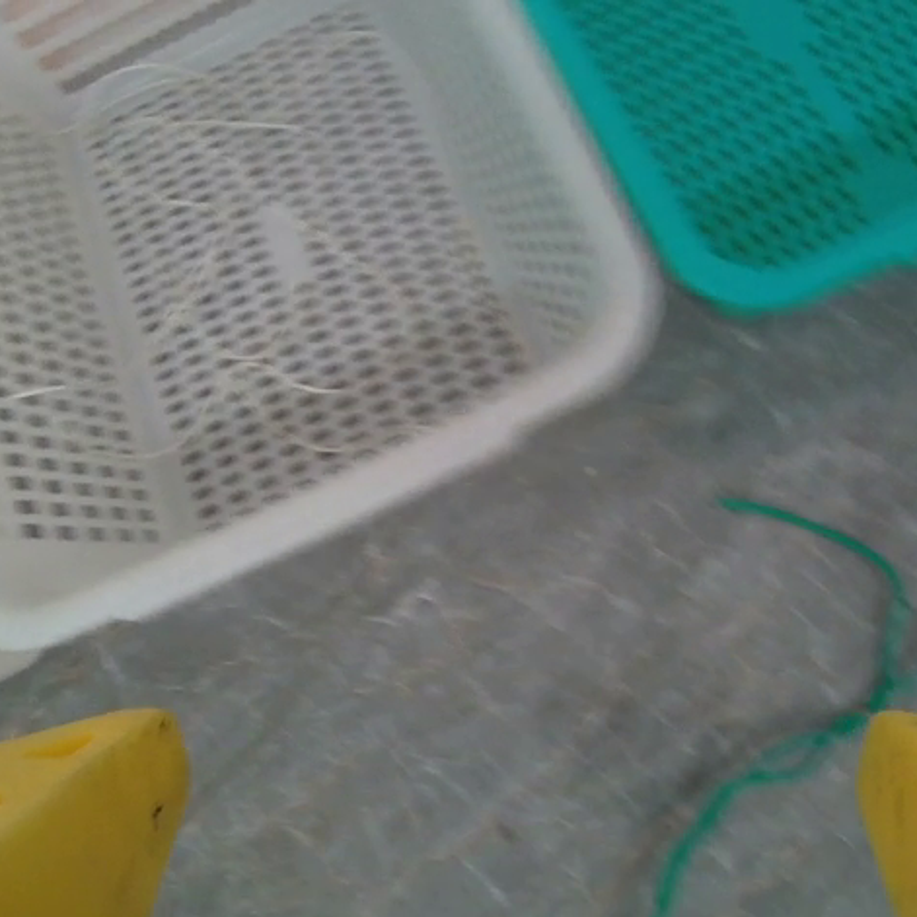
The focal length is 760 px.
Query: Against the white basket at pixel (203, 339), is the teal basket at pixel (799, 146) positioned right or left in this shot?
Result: Right
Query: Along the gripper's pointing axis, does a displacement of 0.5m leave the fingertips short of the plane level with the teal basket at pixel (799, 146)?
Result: No
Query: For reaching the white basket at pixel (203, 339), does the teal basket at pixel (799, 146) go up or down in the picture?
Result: Down
